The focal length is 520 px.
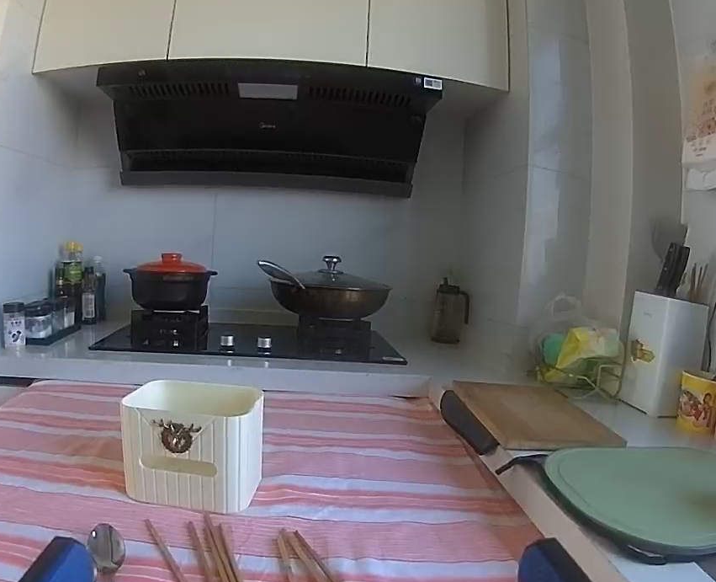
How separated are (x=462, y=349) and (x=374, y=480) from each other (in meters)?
0.835

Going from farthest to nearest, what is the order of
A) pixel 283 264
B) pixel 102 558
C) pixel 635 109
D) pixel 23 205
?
1. pixel 283 264
2. pixel 23 205
3. pixel 635 109
4. pixel 102 558

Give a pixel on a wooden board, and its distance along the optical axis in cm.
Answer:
[532, 415], 81.2 cm

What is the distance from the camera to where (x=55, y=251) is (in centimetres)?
138.8

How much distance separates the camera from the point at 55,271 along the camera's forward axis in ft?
4.509

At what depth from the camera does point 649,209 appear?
1.065 m

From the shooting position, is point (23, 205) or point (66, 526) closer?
point (66, 526)

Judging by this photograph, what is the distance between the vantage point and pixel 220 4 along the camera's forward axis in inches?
46.05

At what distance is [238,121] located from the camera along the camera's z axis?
139.6 centimetres

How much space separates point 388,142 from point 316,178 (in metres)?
0.241

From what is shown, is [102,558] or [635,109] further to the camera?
[635,109]

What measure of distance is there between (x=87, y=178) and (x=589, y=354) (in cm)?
152.9

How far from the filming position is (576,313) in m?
1.165

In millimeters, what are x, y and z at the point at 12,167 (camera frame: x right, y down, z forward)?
(-851, -356, 1075)

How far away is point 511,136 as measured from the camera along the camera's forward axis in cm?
130.0

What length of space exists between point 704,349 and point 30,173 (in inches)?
66.95

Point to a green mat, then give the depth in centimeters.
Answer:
(670, 499), 51.3 centimeters

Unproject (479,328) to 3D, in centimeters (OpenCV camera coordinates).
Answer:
(34.3, 9.7, 143.8)

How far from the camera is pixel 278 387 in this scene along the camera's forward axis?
1.066 meters
